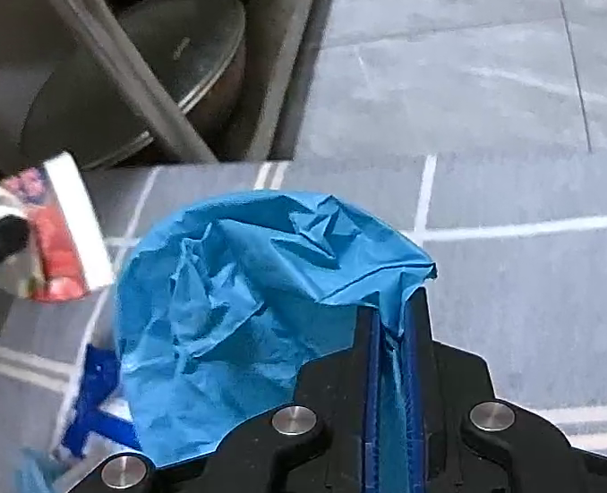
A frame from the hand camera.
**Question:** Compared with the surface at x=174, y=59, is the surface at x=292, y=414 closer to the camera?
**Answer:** yes

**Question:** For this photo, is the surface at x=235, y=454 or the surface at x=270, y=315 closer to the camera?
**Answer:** Looking at the surface at x=235, y=454 and the surface at x=270, y=315, the camera sits closer to the surface at x=235, y=454.

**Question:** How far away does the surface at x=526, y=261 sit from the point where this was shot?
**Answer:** Looking through the camera, the surface at x=526, y=261 is about 30.8 centimeters away.

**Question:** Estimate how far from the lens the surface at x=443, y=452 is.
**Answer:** From where the picture was taken, the surface at x=443, y=452 is about 7.5 centimeters away.

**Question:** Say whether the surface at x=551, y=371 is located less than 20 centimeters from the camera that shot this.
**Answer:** no

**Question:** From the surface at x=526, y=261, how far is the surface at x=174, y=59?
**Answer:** Straight-line distance, the surface at x=526, y=261 to the surface at x=174, y=59: 43.7 centimeters.

